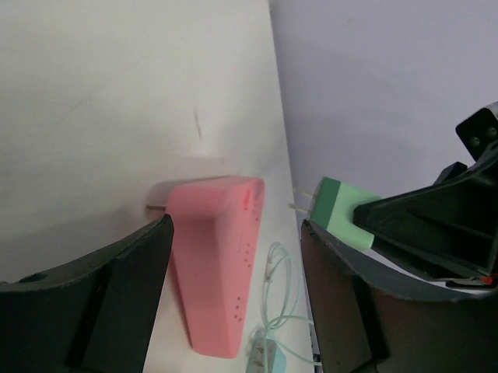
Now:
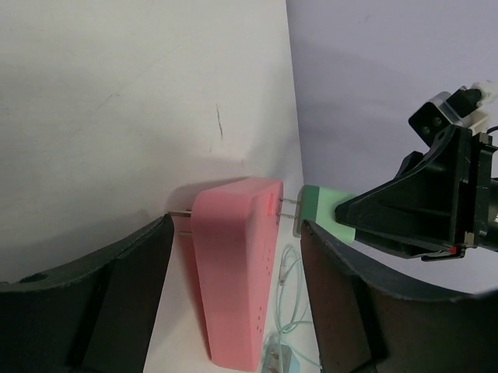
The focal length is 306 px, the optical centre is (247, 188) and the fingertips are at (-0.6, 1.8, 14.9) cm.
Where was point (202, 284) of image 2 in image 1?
[181, 275]
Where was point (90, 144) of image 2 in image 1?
[65, 144]
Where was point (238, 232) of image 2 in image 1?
[215, 227]
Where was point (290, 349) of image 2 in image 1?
[275, 343]
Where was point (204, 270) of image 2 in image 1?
[181, 262]
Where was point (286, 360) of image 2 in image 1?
[271, 353]
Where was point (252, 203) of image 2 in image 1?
[228, 200]
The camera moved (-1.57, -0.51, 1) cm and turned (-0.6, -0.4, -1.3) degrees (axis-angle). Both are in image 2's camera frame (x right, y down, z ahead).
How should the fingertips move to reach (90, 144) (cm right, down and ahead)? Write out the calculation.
In image 1: (65, 144)
Lens distortion: small, but the parallax is too slight for a reliable depth
Estimated depth: about 13.1 cm
Right of the camera = (x - centre x) * depth / focal length = (90 - 247) * 13.1 / 306 = -6.7 cm
Down from the camera = (y - centre y) * depth / focal length = (144 - 188) * 13.1 / 306 = -1.9 cm
Offset = (right, down, depth) - fingertips = (-6.7, -1.9, 13.1) - (-0.6, 1.8, 14.9) = (-6.1, -3.7, -1.8) cm
Would the fingertips close on that exact spot? no
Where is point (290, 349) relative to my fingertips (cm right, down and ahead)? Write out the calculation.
In image 1: (275, 343)
Lens distortion: small
Corrected for the turn = (275, 343) rotated by (0.6, 0.4, 1.3) degrees = (274, 340)
Disparity in x = 274 - 290 = -16 px
Pixels from centre = 274 - 247 = 27 px
Depth = (focal length * move right - pixels from centre * move ahead) / disparity = (306 * (-1.57) - 27 * 1) / (-16) = (-480.42 - 27) / (-16) = -507.42 / (-16) = 31.7 cm
Right of the camera: about 4.5 cm
Down from the camera: about 16.9 cm
Offset = (right, down, depth) - fingertips = (4.5, 16.9, 31.7) - (-0.6, 1.8, 14.9) = (5.1, 15.1, 16.8) cm
Would the fingertips close on that exact spot? no
